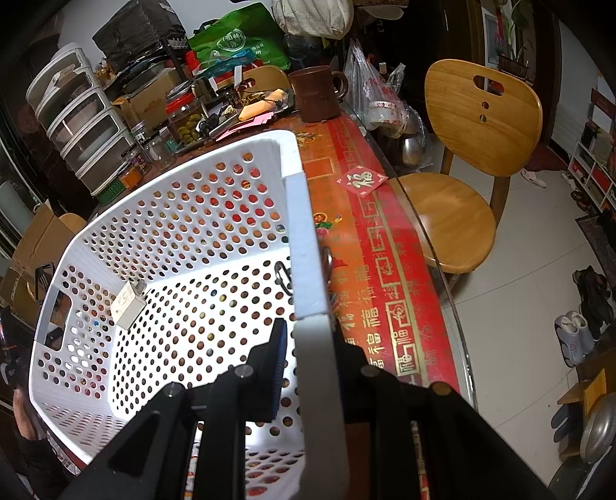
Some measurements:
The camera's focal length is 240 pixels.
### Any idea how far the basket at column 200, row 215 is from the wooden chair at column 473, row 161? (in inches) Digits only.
32.1

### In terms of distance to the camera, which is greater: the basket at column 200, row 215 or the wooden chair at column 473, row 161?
wooden chair

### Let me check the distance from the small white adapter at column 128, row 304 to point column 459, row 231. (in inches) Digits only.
34.0

